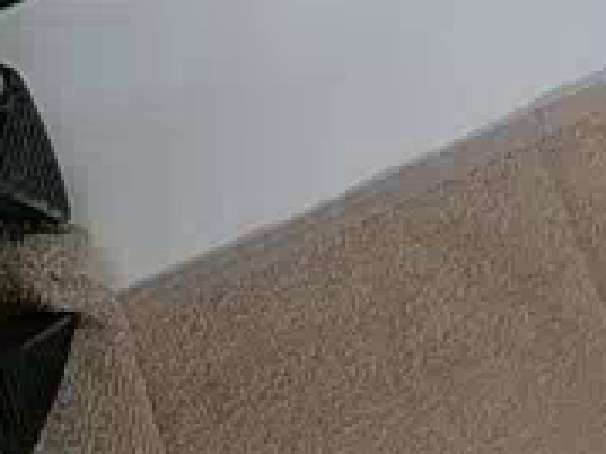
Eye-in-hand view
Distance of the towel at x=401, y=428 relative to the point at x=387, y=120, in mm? 106 mm
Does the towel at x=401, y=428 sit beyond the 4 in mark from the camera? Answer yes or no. yes
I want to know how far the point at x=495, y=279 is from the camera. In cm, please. 26.8 cm
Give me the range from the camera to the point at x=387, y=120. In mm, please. 248 mm
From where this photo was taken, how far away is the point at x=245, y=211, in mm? 237 mm
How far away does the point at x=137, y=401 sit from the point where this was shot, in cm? 22.1 cm
